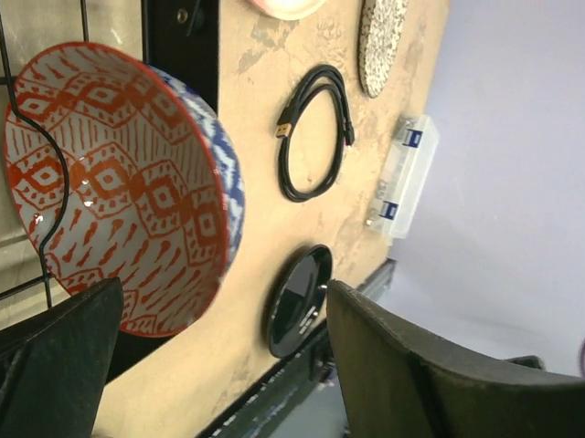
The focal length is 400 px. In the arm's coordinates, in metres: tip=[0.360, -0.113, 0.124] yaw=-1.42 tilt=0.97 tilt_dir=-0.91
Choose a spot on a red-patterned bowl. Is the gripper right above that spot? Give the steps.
Red-patterned bowl: pixel (124, 182)
Going straight down, the gripper lands at: (61, 210)
Gap right in the image ≈ -0.001 m
Gap up in the image ≈ 0.028 m
Image right, in the arm's axes = (cos(yaw), sin(yaw)) = (cos(-1.42), sin(-1.42)) = (0.150, -0.989)
Image up, in the arm's axes = (-sin(yaw), cos(yaw)) = (0.989, 0.150)
Move = gap right × image right + gap up × image up = -0.001 × (0.150, -0.989) + 0.028 × (0.989, 0.150) = (0.028, 0.005) m
New position = tip + move = (0.360, -0.113) + (0.028, 0.005) = (0.388, -0.108) m
Length of the move = √(0.028² + 0.005²) = 0.028 m
Lined up (within 0.02 m)? 0.028 ≥ 0.02, so no
